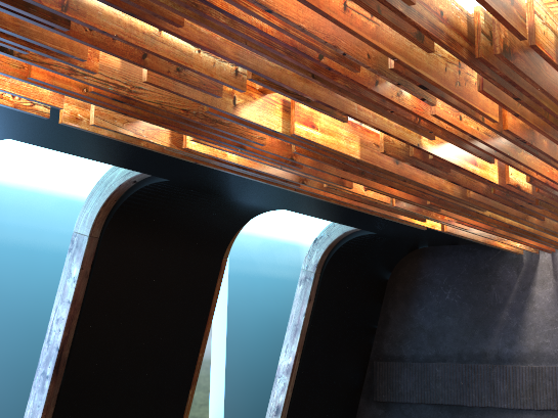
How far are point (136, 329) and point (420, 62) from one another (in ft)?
14.8

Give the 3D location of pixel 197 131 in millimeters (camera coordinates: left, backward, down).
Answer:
(414, -4526, -395)

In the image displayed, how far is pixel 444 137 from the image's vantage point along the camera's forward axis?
4.55 metres

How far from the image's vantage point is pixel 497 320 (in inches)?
396

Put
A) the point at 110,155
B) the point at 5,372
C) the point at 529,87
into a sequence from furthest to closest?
the point at 5,372 → the point at 110,155 → the point at 529,87

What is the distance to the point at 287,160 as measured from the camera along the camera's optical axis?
523 cm

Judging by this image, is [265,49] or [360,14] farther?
[265,49]

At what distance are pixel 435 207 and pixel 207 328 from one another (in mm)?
2499

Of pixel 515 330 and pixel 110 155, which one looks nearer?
pixel 110 155

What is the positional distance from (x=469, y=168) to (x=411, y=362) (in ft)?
18.2

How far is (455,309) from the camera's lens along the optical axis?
10333 millimetres

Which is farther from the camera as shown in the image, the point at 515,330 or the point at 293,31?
the point at 515,330

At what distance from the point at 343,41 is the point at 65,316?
13.8ft

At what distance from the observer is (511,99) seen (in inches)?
156

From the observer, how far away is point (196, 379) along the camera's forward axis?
322 inches

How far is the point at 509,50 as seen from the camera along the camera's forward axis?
3328 millimetres

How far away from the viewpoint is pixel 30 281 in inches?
306

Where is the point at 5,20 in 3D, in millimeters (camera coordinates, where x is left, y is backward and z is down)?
(949, -3074, -654)

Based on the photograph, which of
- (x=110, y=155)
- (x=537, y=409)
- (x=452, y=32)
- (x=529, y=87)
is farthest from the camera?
(x=537, y=409)

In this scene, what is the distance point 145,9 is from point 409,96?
1557 millimetres

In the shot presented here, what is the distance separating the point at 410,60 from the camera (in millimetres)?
3390

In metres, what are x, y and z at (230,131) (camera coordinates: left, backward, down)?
(0.24, -4.53, -0.40)

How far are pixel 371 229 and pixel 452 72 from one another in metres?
5.28
